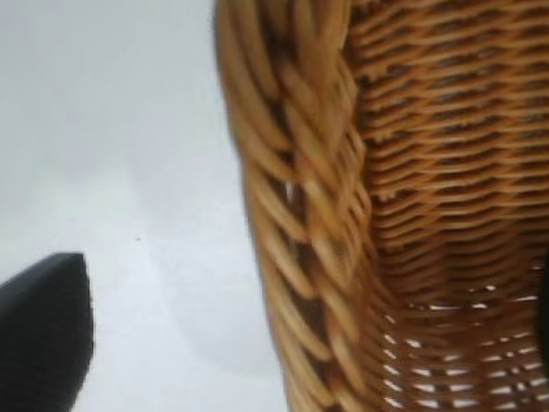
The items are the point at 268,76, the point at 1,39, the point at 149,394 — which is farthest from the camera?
the point at 149,394

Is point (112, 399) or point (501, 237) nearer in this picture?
point (501, 237)

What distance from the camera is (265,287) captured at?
0.116 meters

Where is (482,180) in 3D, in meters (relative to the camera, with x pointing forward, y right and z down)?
(0.198, 0.063, -0.008)

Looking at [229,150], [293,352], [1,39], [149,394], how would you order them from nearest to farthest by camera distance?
[293,352] → [1,39] → [229,150] → [149,394]

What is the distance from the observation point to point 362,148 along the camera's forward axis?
7.44 inches

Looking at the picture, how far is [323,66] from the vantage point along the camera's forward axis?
0.332 feet

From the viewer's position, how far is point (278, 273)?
0.115 meters

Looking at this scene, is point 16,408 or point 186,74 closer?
point 16,408

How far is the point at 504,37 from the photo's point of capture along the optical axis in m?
0.178

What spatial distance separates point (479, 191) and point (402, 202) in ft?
0.077

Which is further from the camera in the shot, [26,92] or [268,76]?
[26,92]

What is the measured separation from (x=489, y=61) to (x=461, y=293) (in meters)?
0.080

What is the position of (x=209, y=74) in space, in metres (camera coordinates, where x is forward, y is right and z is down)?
(0.187, -0.018, -0.037)

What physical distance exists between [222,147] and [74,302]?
0.087 meters

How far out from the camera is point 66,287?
4.58 inches

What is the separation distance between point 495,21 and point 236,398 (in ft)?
0.511

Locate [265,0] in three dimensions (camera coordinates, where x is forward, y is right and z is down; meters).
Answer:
(0.093, -0.001, -0.029)

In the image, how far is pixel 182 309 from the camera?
0.225 metres

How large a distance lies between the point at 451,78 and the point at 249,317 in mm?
103

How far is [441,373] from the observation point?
21.2 centimetres

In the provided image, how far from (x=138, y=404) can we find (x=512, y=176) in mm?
149

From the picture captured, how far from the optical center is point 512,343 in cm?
21.6
